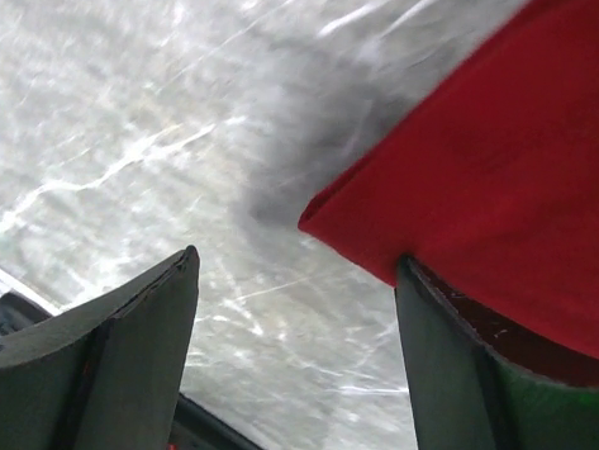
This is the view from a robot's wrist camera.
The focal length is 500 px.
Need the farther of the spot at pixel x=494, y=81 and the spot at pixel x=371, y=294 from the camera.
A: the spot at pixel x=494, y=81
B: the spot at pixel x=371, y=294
B: the spot at pixel x=371, y=294
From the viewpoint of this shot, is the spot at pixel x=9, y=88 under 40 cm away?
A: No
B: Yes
B: Yes
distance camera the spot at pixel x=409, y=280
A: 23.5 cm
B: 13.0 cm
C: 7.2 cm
B: 13.0 cm
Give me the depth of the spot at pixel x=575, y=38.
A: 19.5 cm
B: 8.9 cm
B: 8.9 cm
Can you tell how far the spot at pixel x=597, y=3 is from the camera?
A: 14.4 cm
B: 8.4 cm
B: 8.4 cm
